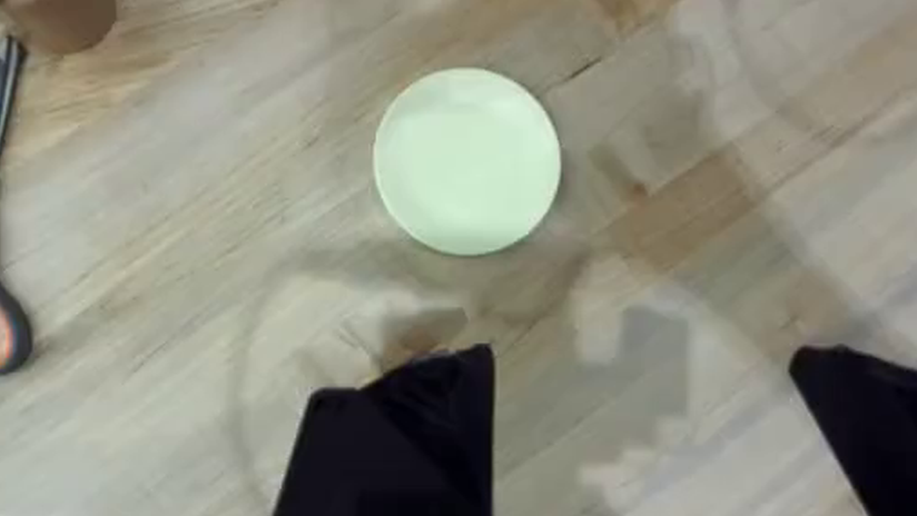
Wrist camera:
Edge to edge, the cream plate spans 11.6 centimeters.
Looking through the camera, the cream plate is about 41.0 centimeters away.
